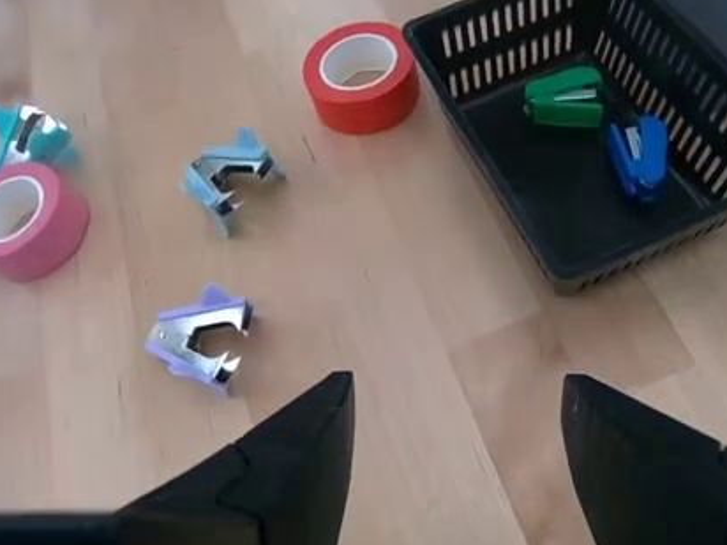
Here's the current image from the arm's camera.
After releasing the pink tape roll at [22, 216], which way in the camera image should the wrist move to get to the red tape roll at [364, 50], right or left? right
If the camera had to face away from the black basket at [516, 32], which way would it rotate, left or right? left
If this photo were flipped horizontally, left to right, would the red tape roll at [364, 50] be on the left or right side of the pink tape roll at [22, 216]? left
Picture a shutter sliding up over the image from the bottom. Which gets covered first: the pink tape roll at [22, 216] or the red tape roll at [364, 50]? the pink tape roll
